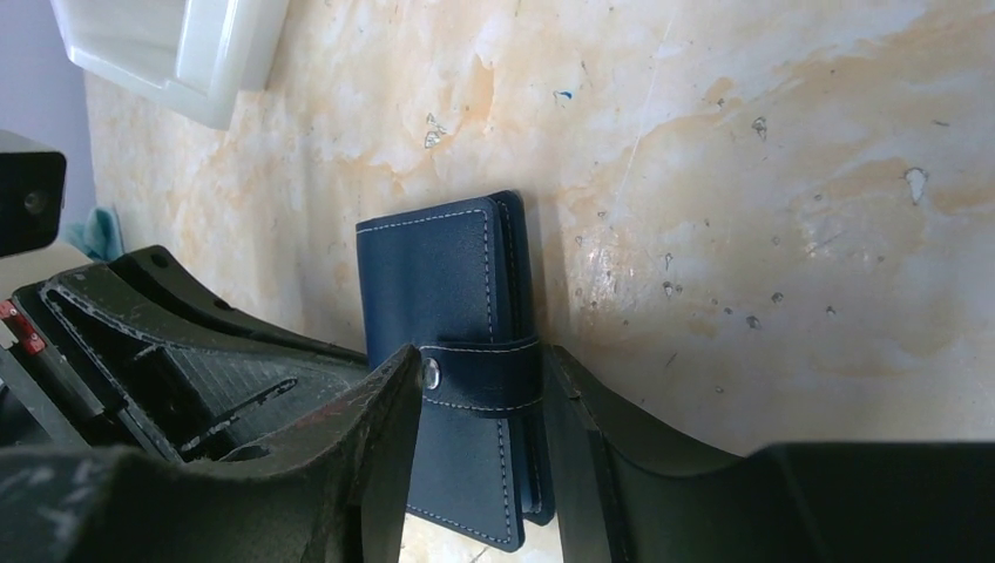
Q1. how far forward must the claw go to be level with the wallet
A1. That'd be 0.027 m.

Q2. Should you shift left or right to be lined up with the wallet?
A2. My answer: left.

